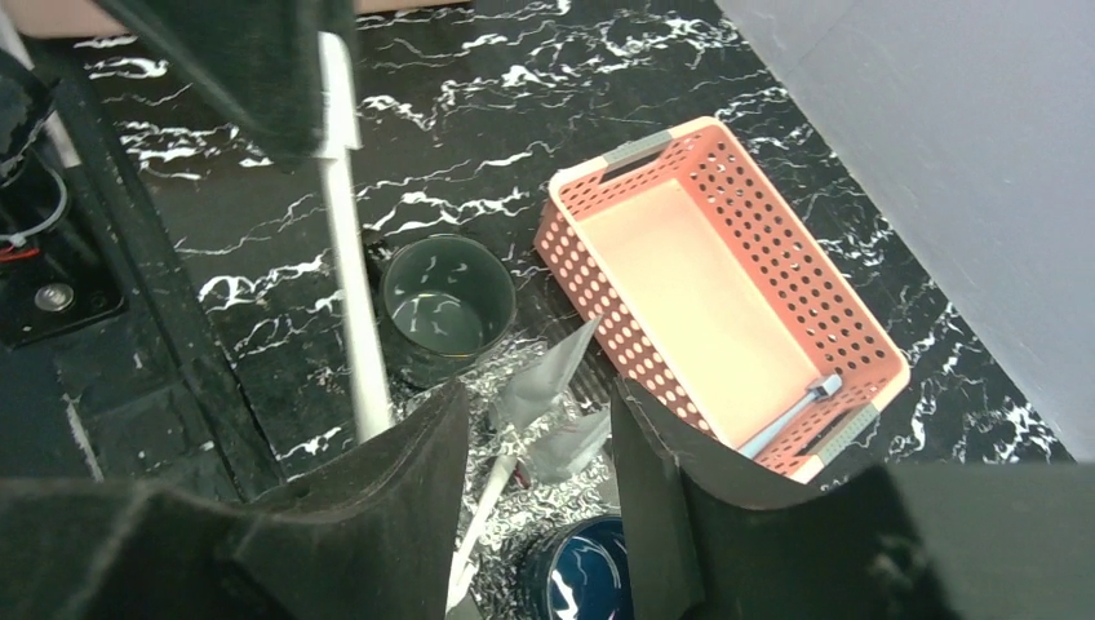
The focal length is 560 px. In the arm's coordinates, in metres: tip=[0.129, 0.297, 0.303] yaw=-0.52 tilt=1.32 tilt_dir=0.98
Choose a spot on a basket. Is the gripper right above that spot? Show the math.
Basket: at (586, 265)
Spot straight below the gripper: (419, 506)
Offset right in the image ~ 0.109 m
Offset up in the image ~ 0.176 m
Image right, in the arm's axes = (cos(yaw), sin(yaw)) = (cos(-0.52), sin(-0.52)) = (0.868, -0.497)
Image up, in the arm's axes = (-sin(yaw), cos(yaw)) = (0.497, 0.868)
Move = offset right * image right + offset up * image up = 0.109 * (0.868, -0.497) + 0.176 * (0.497, 0.868) = (0.182, 0.099) m
Goal = tip + move = (0.129, 0.297) + (0.182, 0.099) = (0.311, 0.396) m
Distance to move = sqrt(0.182**2 + 0.099**2) = 0.207 m
Lined up (within 0.02 m)? 0.207 >= 0.02, so no
